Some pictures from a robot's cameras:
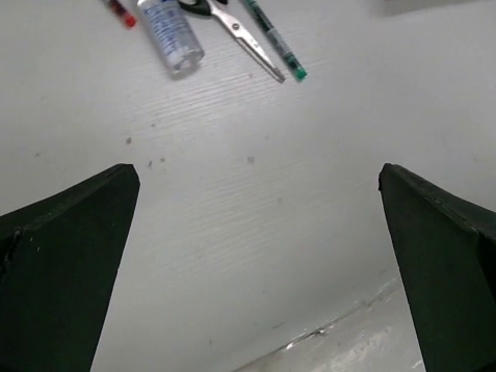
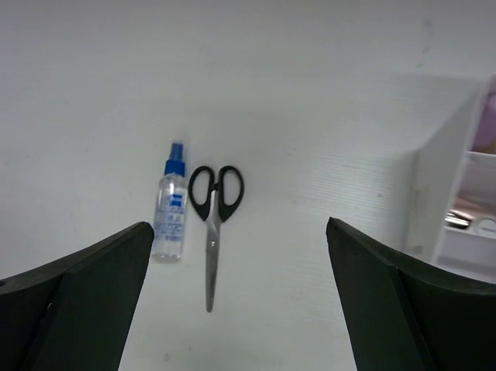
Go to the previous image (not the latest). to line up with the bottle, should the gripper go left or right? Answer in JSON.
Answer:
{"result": "left"}
